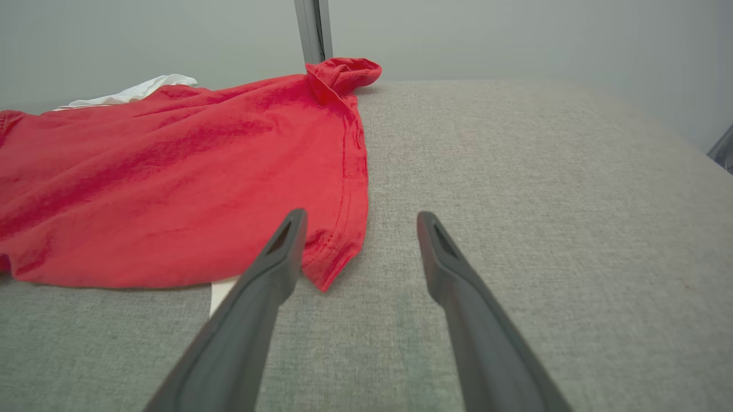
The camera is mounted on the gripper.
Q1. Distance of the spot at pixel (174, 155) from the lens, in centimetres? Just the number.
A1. 21.2

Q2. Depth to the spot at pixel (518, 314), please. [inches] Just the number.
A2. 5.1

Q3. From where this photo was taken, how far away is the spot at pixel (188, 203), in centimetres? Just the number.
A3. 17.8

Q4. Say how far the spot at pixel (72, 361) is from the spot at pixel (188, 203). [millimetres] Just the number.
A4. 95

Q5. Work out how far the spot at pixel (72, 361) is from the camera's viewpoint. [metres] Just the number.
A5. 0.120

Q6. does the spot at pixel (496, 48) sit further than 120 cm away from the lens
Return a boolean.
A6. false

